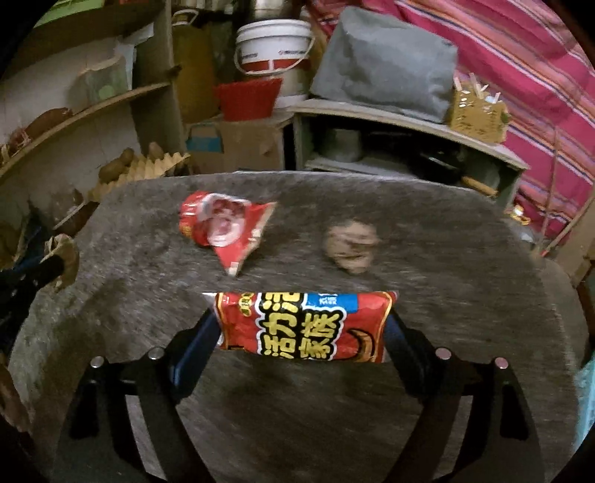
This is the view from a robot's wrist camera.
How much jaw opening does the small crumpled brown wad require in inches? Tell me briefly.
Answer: Close to 1.8in.
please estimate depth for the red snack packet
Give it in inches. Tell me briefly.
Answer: That's 4.1in.
